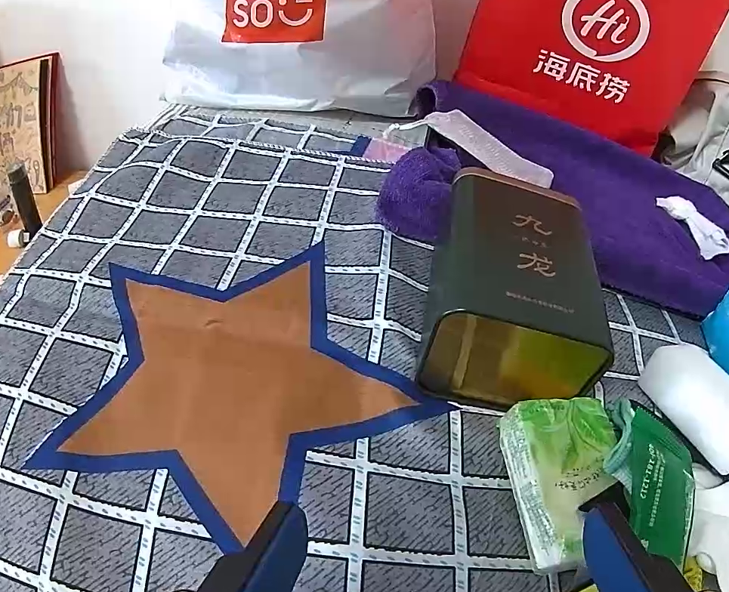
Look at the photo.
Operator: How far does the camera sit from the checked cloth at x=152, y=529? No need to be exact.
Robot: 16 cm
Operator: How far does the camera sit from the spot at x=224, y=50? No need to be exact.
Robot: 35 cm
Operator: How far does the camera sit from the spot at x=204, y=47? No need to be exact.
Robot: 35 cm
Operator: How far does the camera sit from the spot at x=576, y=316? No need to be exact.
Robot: 18 cm
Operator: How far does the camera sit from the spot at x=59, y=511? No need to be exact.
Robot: 15 cm
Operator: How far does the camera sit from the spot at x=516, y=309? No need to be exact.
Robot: 18 cm
